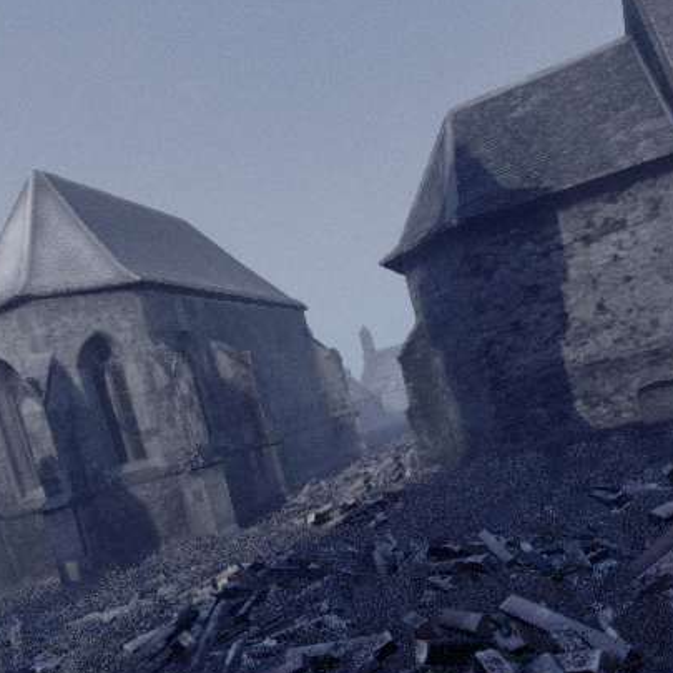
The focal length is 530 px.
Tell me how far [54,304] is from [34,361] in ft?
5.07

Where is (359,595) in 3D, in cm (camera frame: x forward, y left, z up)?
(714, -33, -367)

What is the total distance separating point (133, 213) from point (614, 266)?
16.5m

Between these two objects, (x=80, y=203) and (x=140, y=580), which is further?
(x=80, y=203)

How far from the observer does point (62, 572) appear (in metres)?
12.9

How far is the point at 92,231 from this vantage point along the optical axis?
1724cm

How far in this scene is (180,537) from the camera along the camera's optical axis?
1486cm

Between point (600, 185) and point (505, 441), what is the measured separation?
7.40 m

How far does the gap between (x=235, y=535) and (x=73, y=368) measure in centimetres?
610

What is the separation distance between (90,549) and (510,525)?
10.3 meters

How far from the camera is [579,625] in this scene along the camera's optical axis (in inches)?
174

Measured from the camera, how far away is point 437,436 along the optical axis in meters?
17.3

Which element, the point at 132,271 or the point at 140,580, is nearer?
the point at 140,580

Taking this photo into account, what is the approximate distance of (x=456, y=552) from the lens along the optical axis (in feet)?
24.0

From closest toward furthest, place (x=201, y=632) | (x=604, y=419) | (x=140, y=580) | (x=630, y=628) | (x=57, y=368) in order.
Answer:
(x=630, y=628)
(x=201, y=632)
(x=140, y=580)
(x=604, y=419)
(x=57, y=368)

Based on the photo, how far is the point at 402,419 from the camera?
50.3 meters

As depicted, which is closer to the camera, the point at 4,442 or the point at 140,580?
the point at 140,580

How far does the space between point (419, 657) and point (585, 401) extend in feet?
36.6

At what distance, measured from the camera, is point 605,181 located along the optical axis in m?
13.8

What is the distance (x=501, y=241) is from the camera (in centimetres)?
1490

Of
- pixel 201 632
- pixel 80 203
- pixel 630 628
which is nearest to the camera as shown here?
pixel 630 628

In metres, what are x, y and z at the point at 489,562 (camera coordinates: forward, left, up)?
(6.74, -2.09, -3.09)

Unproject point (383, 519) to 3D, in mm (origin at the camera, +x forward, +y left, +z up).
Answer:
(10779, -999, -3871)
